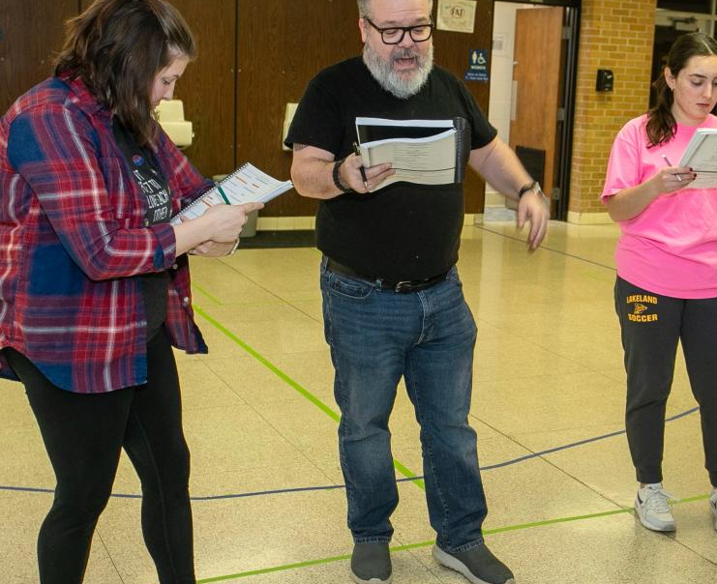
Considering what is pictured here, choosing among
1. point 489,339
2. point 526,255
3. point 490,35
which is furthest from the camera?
point 490,35

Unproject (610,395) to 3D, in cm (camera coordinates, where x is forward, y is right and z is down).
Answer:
(477, 118, 49)

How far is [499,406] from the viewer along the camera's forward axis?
4.57 m

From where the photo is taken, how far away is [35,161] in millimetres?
2004

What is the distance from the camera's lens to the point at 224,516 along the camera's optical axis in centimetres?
333

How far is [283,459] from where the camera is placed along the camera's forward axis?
3.85 metres

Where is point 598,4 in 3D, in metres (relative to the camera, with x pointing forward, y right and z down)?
(10.68, 2.51, -3.00)

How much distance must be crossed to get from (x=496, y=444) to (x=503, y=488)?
0.47 m

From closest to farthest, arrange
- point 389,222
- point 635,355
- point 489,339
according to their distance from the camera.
point 389,222
point 635,355
point 489,339

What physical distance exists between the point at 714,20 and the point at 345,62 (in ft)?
34.1

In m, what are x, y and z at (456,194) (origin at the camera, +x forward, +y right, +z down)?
(2.78, 0.27, -0.26)

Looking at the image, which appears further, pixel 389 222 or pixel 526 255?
pixel 526 255

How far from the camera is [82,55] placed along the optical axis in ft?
6.74

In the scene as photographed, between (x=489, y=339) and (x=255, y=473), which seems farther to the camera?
(x=489, y=339)

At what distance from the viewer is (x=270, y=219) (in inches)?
390

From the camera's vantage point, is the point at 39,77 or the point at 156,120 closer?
the point at 156,120

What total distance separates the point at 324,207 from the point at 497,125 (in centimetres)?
944

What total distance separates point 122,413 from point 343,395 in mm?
781

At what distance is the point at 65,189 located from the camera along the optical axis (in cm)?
201

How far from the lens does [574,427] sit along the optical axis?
4287 mm

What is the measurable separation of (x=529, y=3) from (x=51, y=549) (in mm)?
9351

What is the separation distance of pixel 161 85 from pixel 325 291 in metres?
0.89

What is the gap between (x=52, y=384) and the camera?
2135 mm
